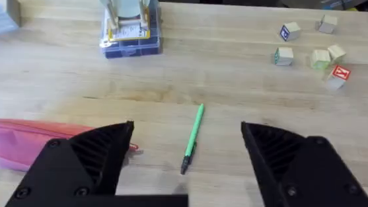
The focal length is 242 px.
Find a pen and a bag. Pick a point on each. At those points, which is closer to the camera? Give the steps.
Pen: at (192, 138), depth: about 45.5 cm
Bag: at (31, 138), depth: about 37.8 cm
Depths: 37.8 < 45.5
Closer to the camera: bag
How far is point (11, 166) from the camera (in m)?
0.424
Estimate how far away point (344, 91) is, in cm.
51.0
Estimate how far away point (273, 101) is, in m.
0.501
